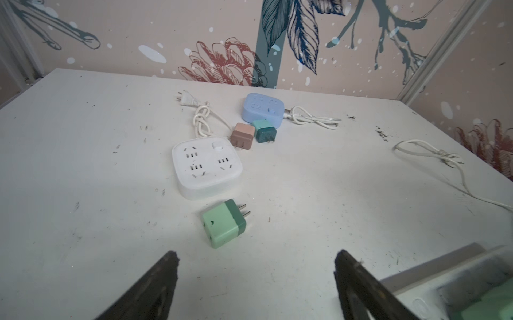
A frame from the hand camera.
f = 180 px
Suppose you skip the teal plug at <264, 129> except when it is nearer the camera than the green plug at <223, 219>. Do you skip the teal plug at <264, 129>?
Yes.
Suppose the image is a map with north at the top. Is the white socket block at <207, 163> north of the green plug at <223, 219>?
Yes.
Would a photo of the teal plug at <264, 129> taken from the same distance as one of the white socket block at <207, 163> show it larger?
No.
Would a sticker reading 'bigger of the pair' be misplaced if it went on the white socket block at <207, 163> rather than the green plug at <223, 219>?
No.
